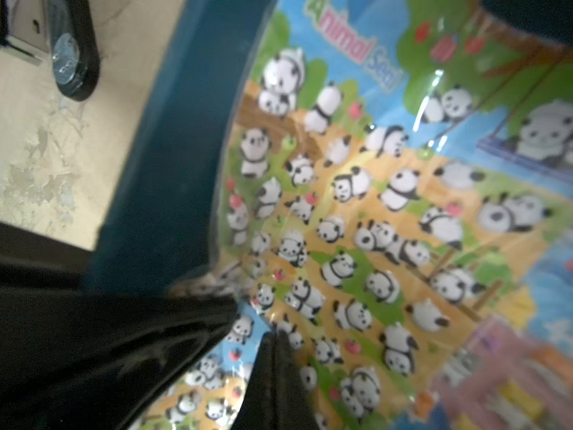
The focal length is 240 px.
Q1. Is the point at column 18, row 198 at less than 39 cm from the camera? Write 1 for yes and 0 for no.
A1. 1

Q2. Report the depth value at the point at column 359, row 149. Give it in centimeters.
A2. 7.2 cm.

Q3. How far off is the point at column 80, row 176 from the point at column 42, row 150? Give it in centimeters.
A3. 5.4 cm.

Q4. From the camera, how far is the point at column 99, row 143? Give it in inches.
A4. 5.9 in.

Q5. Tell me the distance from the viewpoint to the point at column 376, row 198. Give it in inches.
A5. 2.9 in.

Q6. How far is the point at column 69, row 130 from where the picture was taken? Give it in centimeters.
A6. 16.2 cm.

